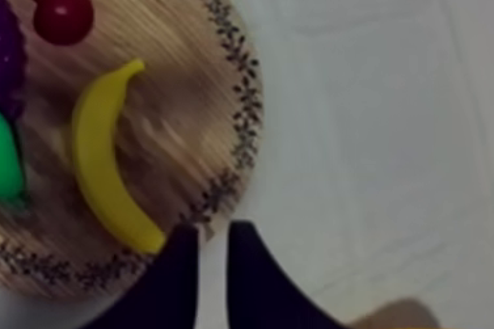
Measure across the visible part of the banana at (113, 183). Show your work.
Actual size: about 12.1 cm
Opposite edges: (101, 76), (121, 242)
Size in the image = sqrt((121 - 101)^2 + (242 - 76)^2) = 167 px
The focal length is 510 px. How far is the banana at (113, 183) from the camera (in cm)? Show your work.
Distance from the camera = focal length * actual size / size in the image = 510 * 12.1 / 167 = 37.0 cm
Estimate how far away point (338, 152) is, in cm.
44.9
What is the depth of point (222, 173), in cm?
40.4
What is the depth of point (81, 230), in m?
0.370
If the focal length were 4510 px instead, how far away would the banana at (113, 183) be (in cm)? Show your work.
Distance from the camera = focal length * actual size / size in the image = 4510 * 12.1 / 167 = 326.8 cm
